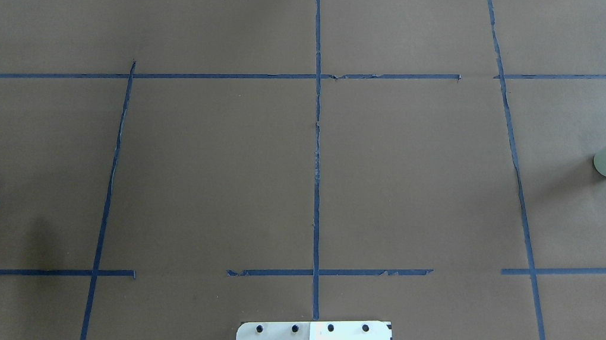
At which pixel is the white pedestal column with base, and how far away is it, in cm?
(283, 330), 71.0 cm
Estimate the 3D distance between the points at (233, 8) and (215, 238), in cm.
51.6
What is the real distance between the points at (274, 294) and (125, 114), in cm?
47.4
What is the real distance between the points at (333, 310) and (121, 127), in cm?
55.3
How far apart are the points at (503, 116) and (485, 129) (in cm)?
4.8
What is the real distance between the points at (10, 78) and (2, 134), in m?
0.13
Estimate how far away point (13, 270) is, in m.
0.75
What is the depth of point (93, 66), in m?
0.90
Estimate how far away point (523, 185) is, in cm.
81.8
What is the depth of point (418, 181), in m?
0.82
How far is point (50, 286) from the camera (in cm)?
73.8
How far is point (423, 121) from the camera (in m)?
0.86
